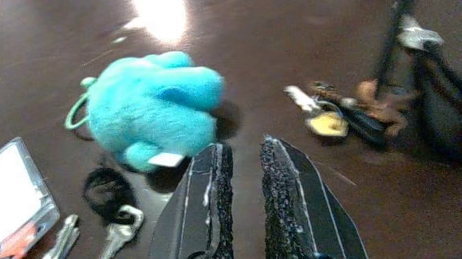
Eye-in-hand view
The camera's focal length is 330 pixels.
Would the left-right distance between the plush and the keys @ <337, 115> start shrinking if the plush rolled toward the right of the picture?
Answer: Yes.
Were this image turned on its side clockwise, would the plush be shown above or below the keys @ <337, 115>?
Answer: Above.
